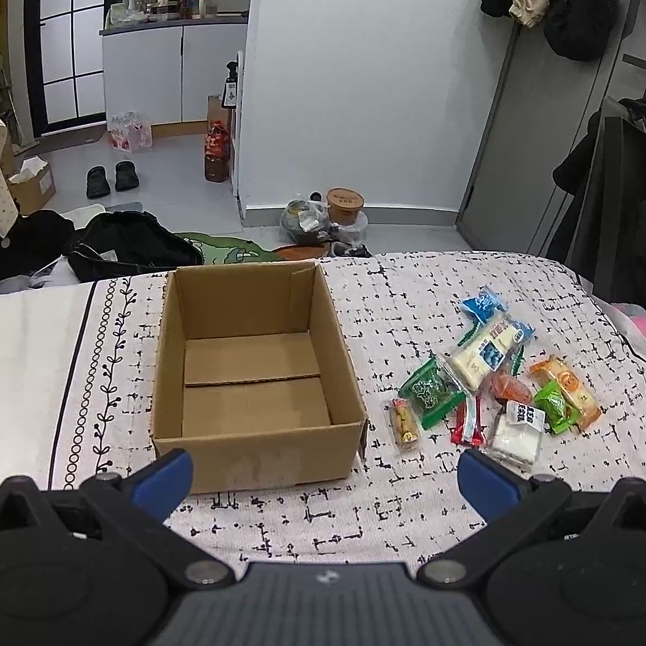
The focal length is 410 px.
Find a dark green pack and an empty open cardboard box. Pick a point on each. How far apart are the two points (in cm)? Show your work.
Dark green pack: at (427, 393), depth ≈ 40.3 cm
Empty open cardboard box: at (255, 319), depth ≈ 44.8 cm
Difference across the image ≈ 19.8 cm
Depth difference = 44.8 - 40.3 = 4.5 cm
Total distance = √(difference across the image² + depth difference²) = √(19.8² + 4.5²) = 20.3 cm
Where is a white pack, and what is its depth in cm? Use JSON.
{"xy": [518, 436], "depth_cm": 38.2}
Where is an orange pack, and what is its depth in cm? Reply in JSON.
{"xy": [570, 387], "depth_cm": 43.0}
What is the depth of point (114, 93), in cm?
181.3
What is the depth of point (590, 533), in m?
0.06
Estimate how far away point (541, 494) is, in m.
0.08
